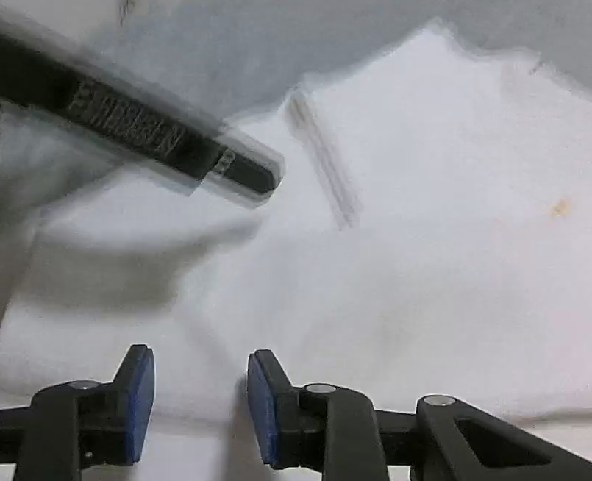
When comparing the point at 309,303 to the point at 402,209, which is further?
the point at 402,209

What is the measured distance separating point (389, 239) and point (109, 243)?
0.118 meters

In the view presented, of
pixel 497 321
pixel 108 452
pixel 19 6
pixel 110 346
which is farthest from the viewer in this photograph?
pixel 19 6

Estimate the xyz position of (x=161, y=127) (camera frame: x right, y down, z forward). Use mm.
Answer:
(-43, -36, 169)

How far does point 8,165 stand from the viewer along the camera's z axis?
26.5 cm

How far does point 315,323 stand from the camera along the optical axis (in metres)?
0.188

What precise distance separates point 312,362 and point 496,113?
0.217m

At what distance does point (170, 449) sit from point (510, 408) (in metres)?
0.108

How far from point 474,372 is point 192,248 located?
0.121m

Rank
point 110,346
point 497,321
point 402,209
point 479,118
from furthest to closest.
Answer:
point 479,118 → point 402,209 → point 497,321 → point 110,346

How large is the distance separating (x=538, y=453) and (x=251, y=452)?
10.1 cm

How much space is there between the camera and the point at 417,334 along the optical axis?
0.188 meters

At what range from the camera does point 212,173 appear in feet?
0.627

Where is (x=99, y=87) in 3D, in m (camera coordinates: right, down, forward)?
(-0.057, -0.046, 0.150)

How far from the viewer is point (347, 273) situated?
8.29 inches

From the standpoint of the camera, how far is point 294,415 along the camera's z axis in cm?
10.0

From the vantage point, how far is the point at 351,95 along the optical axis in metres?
0.309

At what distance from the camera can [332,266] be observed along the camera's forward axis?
214 mm

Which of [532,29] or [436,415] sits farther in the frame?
[532,29]

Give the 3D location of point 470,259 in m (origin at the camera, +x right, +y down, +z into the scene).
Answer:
(0.072, 0.008, 0.216)

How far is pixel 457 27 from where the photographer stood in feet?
1.406

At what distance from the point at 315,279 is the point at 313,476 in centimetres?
7.9

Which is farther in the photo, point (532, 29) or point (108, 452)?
point (532, 29)
